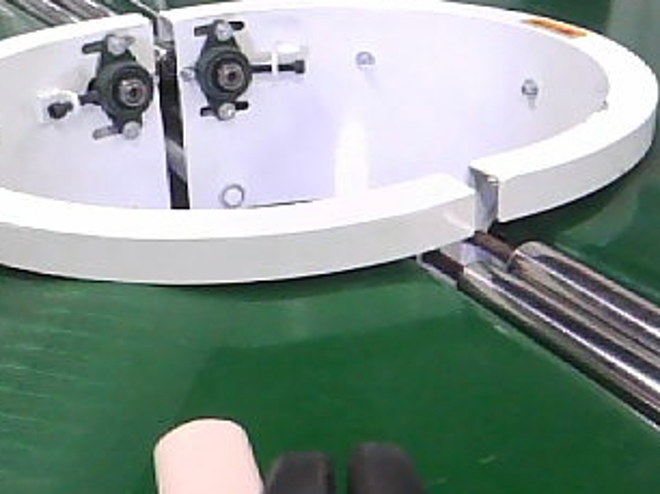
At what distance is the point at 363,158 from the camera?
1.162 m

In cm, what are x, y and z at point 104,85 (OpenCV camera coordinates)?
(-22.1, -15.9, 104.8)

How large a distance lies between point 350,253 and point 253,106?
53.6cm

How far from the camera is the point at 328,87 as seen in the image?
115.3 cm

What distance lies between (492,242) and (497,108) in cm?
40.6

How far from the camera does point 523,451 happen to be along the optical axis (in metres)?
0.500

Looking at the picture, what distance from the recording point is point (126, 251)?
63.6 centimetres

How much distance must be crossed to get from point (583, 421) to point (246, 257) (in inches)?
8.78

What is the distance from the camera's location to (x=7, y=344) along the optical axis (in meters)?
0.593

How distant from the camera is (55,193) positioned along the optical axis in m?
1.016

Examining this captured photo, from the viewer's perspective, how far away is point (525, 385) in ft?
1.802

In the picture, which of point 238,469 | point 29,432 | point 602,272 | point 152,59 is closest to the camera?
point 238,469

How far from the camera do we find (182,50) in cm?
110.4

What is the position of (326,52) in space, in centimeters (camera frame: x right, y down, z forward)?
(-0.3, -20.9, 114.3)

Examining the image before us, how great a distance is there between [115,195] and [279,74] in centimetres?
21.8

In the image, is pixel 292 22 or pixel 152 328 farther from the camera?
pixel 292 22

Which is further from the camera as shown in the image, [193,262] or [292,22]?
[292,22]

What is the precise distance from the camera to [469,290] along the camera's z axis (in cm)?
65.0

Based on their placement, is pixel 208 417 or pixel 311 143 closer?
pixel 208 417

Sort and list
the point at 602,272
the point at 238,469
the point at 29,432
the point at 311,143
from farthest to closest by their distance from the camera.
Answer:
the point at 311,143 → the point at 602,272 → the point at 29,432 → the point at 238,469

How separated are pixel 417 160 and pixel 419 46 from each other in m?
0.120

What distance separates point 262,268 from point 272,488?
20.43 inches

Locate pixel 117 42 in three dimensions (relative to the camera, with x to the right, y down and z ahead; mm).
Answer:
(-210, -203, 1057)
